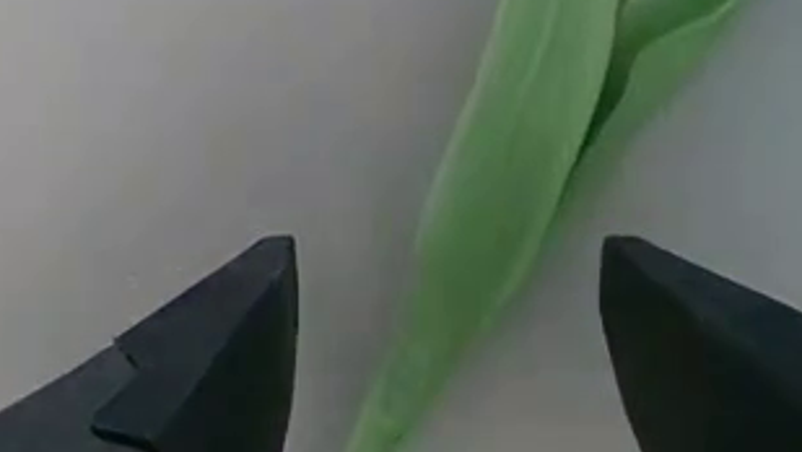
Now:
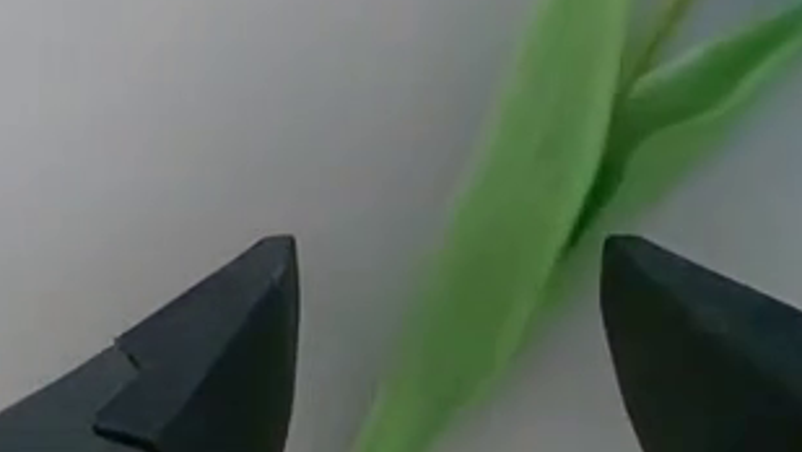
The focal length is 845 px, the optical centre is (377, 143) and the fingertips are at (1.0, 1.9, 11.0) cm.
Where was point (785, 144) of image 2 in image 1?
[784, 47]
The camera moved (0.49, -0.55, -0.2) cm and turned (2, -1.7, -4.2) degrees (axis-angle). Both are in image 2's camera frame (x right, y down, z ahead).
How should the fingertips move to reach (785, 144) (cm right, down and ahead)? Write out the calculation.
In image 1: (784, 47)
Lens distortion: small
With the camera's turn undone = (784, 47) rotated by (-2, 1.7, 4.2) degrees = (819, 107)
Shift in y = 107 − 144 = -37 px
Pixels from centre = 107 − 143 = -36 px
Depth = (focal length × move down − pixels from centre × move ahead) ÷ shift = (845 × (-0.55) − (-36) × (-0.2)) ÷ (-37) = (-464.75 − 7.2) ÷ (-37) = -471.95 ÷ (-37) = 12.8 cm
Right of the camera = (x − centre x) × depth ÷ focal length = (785 − 377) × 12.8 ÷ 845 = 6.2 cm
Down from the camera = (y − centre y) × depth ÷ focal length = (144 − 143) × 12.8 ÷ 845 = 0.0 cm
From the fingertips = (right, down, depth) − fingertips = (6.2, 0.0, 12.8) − (1.0, 1.9, 11.0) = (5.2, -1.9, 1.8) cm
Between the fingers? no
